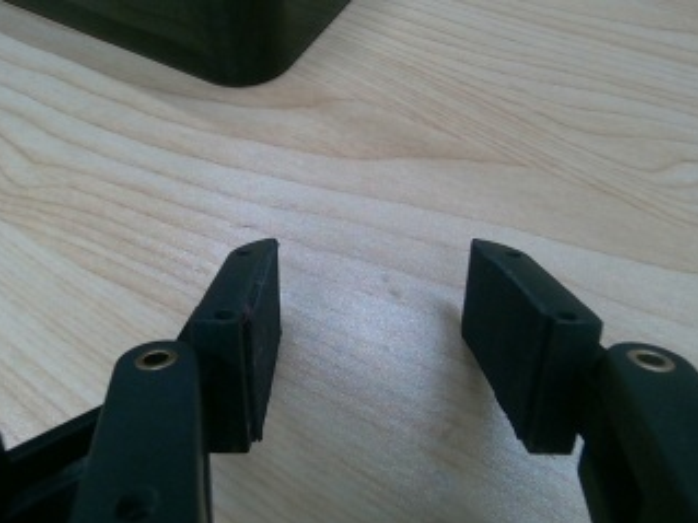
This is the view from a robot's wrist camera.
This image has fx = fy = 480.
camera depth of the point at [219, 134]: 5 inches.
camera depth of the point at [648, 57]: 6 inches.
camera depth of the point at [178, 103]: 6 inches.
